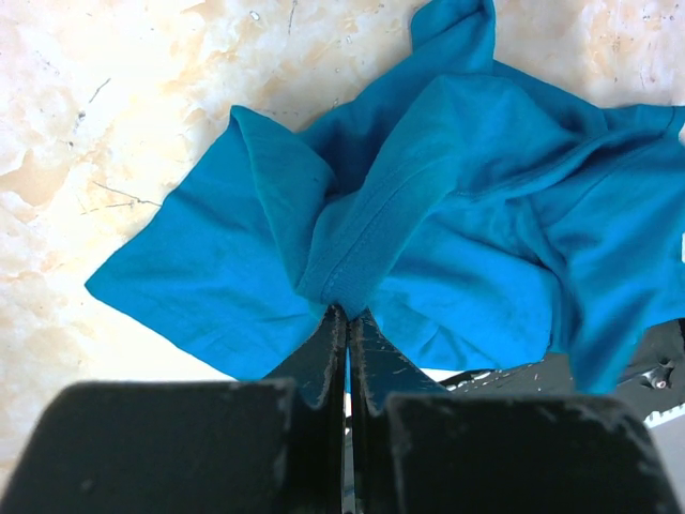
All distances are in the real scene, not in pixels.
Going straight from the spot at (490, 226) to the spot at (448, 69) covers 4.0 inches.
Going straight from the spot at (635, 129) to the spot at (610, 369) covers 6.4 inches.
Going straight from the spot at (308, 187) to the spot at (469, 265) covers 5.0 inches.
The depth of the spot at (308, 187) is 8.2 inches.
The estimated depth of the spot at (469, 265) from the camera is 10.9 inches.
The distance from the camera to the spot at (448, 69) is 9.9 inches.
Relative to the camera, the spot at (195, 94) sits at a depth of 10.0 inches.
